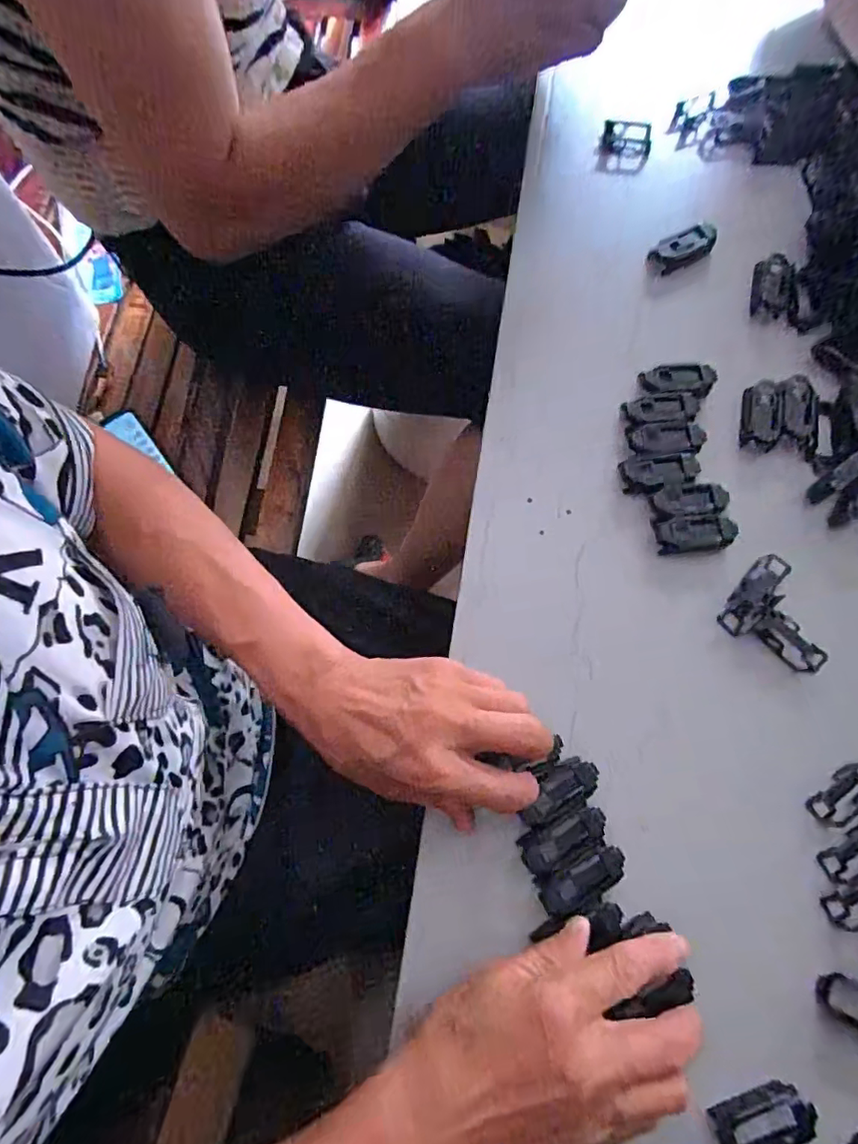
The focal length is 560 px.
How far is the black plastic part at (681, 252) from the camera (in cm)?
41.4
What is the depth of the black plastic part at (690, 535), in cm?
35.6
